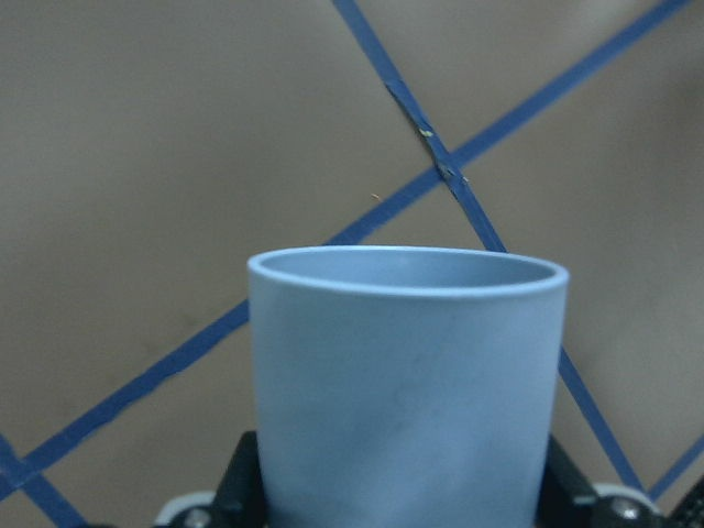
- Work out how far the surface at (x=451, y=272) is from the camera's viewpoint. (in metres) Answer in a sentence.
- In this image, the depth of the surface at (x=451, y=272) is roughly 0.174 meters.
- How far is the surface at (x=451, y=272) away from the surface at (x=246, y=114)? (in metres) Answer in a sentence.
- The 3D distance between the surface at (x=451, y=272) and the surface at (x=246, y=114) comes to 0.122 meters.
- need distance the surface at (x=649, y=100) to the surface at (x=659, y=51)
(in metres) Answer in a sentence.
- Measured point to point, the surface at (x=649, y=100) and the surface at (x=659, y=51) are 0.031 meters apart.
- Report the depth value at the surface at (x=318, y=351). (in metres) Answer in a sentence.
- The camera is separated from the surface at (x=318, y=351) by 0.113 meters.
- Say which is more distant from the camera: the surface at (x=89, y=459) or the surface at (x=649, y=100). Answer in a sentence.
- From the camera's viewpoint, the farther of the surface at (x=89, y=459) and the surface at (x=649, y=100) is the surface at (x=649, y=100).
